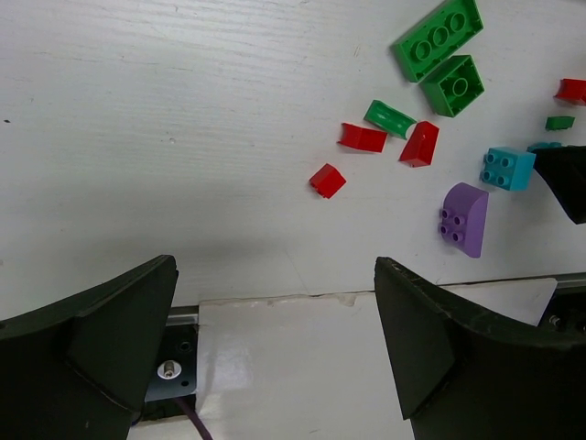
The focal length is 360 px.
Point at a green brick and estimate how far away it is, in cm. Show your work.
Location: (454, 84)
Edge pixels: (439, 68), (469, 103)
Size in the image = √((469 − 439)² + (103 − 68)²) = 46 px
True size ≈ 3.5 cm
Depth = focal length × true size ÷ size in the image = 360 × 3.5 ÷ 46 = 27.4 cm
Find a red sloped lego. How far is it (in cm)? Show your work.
Location: (417, 153)
Edge pixels: (412, 166), (433, 125)
Size in the image = √((433 − 412)² + (166 − 125)²) = 46 px
True size ≈ 3.5 cm
Depth = focal length × true size ÷ size in the image = 360 × 3.5 ÷ 46 = 27.4 cm
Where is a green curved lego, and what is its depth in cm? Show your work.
Location: (381, 115)
Edge pixels: (369, 108), (406, 129)
Size in the image = √((406 − 369)² + (129 − 108)²) = 43 px
True size ≈ 3.2 cm
Depth = focal length × true size ÷ size in the image = 360 × 3.2 ÷ 43 = 26.8 cm
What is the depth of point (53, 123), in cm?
21.7
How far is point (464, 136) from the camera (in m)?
0.308
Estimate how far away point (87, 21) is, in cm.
20.3
